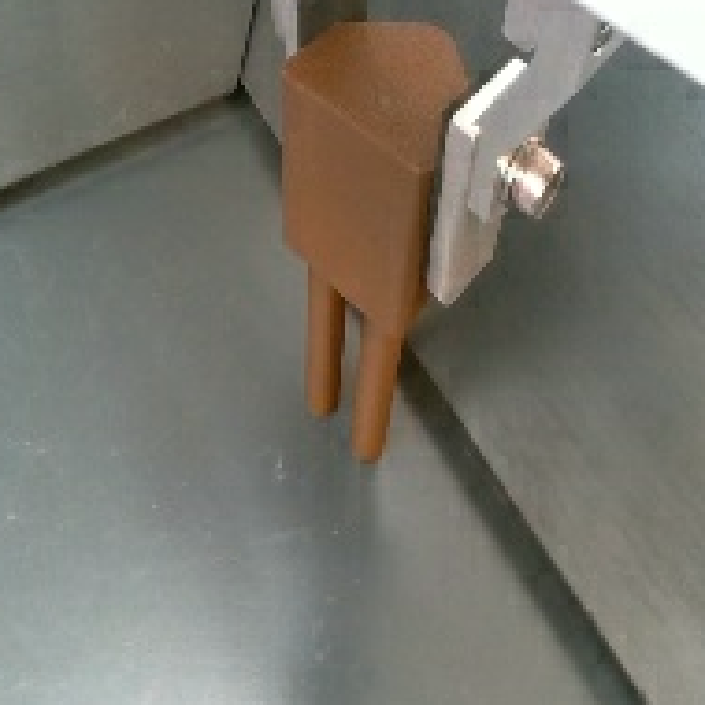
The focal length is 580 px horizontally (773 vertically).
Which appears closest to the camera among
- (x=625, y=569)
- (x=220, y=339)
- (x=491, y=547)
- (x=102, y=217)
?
(x=625, y=569)

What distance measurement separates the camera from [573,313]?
0.585ft

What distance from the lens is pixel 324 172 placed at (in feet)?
0.44

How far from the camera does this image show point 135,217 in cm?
23.6

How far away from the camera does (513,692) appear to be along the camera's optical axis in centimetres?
17.0

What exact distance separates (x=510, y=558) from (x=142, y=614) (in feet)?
0.37

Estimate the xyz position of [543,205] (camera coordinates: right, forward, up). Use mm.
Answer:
(37, 111, 21)

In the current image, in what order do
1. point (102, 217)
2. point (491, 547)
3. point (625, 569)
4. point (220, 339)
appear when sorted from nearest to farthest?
point (625, 569)
point (491, 547)
point (220, 339)
point (102, 217)

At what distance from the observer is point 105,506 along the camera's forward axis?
183 millimetres

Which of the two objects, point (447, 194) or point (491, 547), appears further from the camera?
point (491, 547)

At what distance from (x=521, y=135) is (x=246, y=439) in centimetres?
12.4

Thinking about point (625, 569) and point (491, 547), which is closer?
point (625, 569)

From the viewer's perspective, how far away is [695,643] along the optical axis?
15.6 cm

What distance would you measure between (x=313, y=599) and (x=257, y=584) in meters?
0.02

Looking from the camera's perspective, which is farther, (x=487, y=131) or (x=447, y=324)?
(x=447, y=324)

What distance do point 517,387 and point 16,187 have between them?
0.21 metres

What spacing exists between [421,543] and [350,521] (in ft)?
0.07

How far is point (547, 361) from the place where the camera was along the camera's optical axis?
181 mm

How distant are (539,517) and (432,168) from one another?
0.10 m

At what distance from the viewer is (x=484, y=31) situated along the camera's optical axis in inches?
7.94

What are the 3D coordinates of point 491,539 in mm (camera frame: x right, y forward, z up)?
(45, 190, -45)

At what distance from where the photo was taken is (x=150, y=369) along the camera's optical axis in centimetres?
20.6

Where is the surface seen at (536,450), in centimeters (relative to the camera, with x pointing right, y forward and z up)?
(5.7, 18.1, -2.3)
